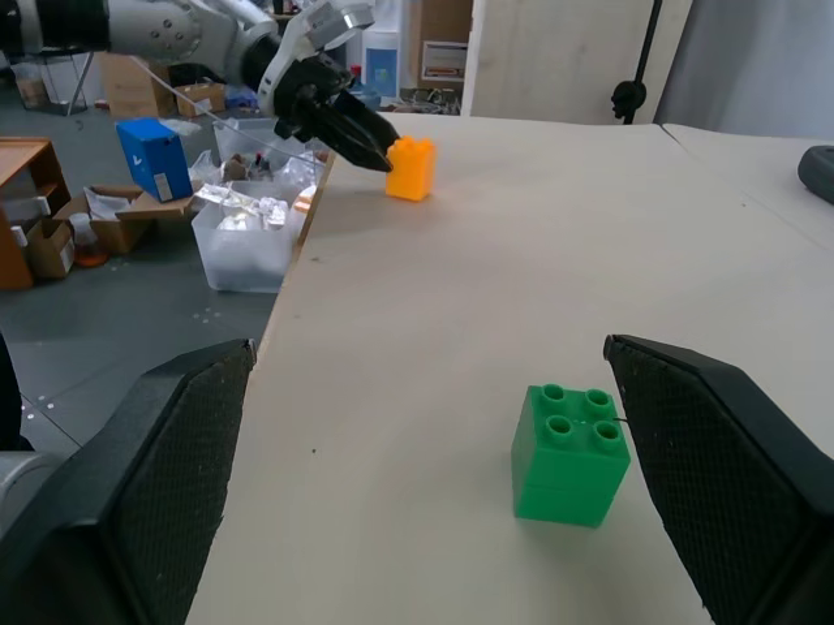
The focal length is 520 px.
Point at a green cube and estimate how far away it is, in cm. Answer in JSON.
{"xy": [570, 455], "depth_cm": 17.0}
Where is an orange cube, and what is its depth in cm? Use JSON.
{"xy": [411, 169], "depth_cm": 40.7}
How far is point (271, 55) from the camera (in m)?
0.394
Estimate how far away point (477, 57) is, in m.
1.054
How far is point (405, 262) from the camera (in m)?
0.345
